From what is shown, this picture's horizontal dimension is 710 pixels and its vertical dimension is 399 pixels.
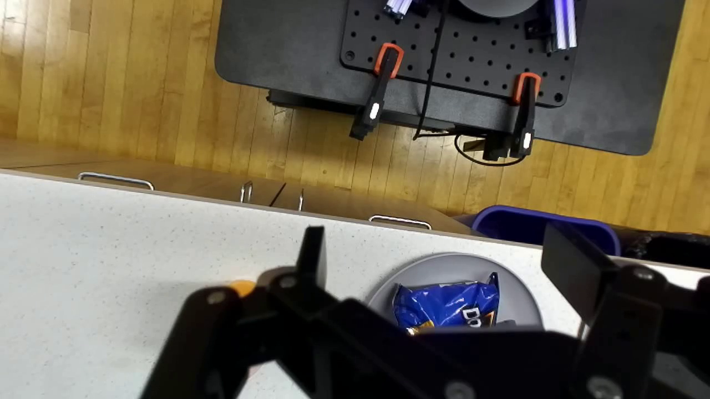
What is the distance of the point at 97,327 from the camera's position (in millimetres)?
501

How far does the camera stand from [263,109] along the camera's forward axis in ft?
4.374

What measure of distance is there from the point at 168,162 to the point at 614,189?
1.600 m

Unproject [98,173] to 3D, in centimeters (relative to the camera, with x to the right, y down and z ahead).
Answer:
(-41.5, -3.3, 64.6)

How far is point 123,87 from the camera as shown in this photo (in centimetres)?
127.7

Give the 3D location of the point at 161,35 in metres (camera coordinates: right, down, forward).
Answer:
(-0.618, -0.501, 1.271)

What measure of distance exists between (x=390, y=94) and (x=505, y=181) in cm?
107.6

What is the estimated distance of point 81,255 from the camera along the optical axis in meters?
0.489

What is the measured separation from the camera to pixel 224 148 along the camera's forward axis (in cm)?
133.4

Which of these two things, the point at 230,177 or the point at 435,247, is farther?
the point at 230,177

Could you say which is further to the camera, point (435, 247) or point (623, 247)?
point (623, 247)

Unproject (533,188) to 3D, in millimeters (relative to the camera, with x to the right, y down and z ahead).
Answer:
(642, -22, 1490)

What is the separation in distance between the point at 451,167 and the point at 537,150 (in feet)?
1.077

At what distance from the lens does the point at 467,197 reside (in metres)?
1.462

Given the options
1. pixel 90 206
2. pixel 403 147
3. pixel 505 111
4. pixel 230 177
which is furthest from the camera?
pixel 403 147

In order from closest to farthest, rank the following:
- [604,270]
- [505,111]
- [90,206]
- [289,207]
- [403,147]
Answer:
[604,270], [90,206], [505,111], [289,207], [403,147]

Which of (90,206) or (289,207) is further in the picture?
(289,207)

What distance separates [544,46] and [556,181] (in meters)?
1.096

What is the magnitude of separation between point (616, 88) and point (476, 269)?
313mm

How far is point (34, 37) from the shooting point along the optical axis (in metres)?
1.232

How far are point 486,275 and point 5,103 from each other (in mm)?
1484

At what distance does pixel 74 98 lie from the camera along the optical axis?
126.3 centimetres

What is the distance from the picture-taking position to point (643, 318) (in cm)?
8.7
